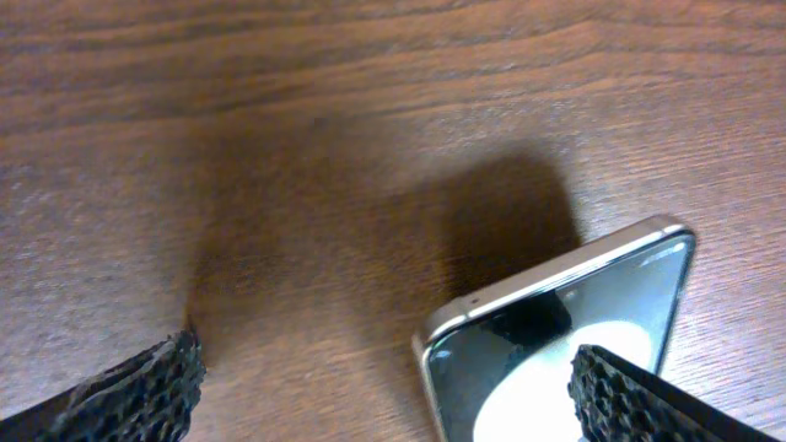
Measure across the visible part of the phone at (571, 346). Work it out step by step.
True span ≈ 7.0 cm
Edges: (429, 406), (676, 302)
Span in the image = √((676 - 429)² + (406 - 302)²) = 268 px
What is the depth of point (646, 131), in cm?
11.7
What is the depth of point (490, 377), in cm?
9.9
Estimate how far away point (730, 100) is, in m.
0.12
